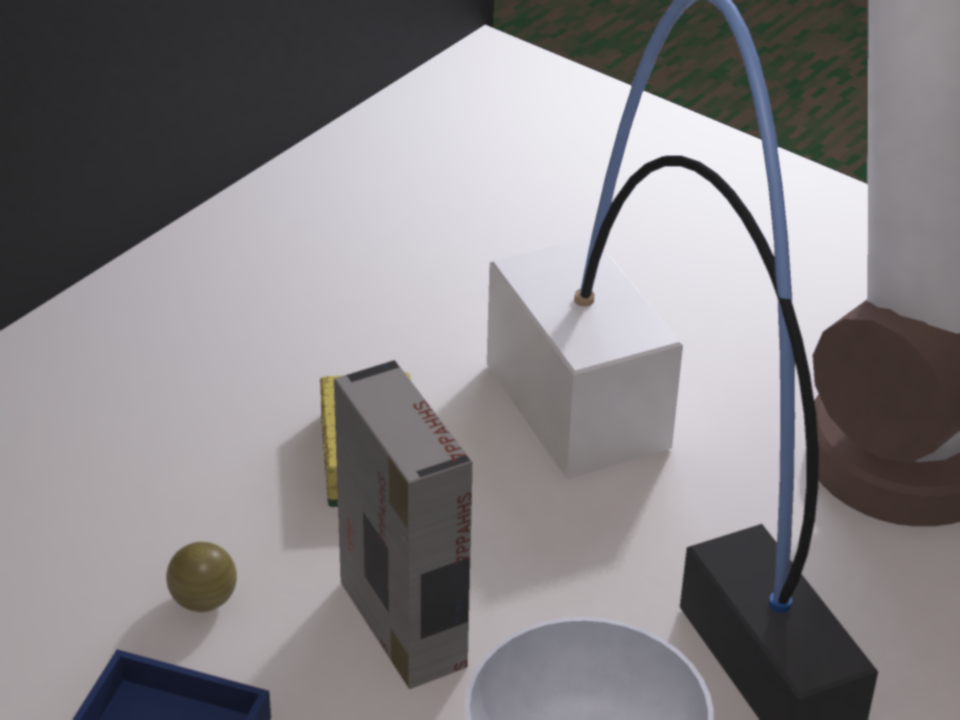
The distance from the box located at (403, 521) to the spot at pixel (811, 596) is 24.9cm.
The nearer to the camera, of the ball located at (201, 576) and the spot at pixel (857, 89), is the ball located at (201, 576).
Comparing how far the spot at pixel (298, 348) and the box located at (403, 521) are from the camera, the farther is the spot at pixel (298, 348).
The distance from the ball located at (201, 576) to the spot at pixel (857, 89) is 209.9cm.
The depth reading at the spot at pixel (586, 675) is 118.1cm.
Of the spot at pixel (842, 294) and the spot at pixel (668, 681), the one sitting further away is the spot at pixel (842, 294).
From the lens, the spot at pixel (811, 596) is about 118.1cm away.
